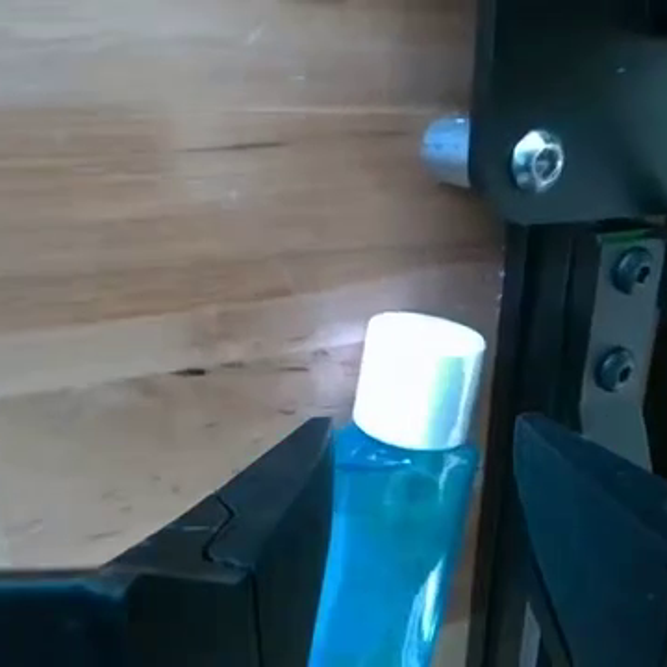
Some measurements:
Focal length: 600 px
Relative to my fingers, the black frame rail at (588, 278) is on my right.
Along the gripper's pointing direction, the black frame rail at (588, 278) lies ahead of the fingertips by 0.010 m.
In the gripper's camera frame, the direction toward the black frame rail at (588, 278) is up.
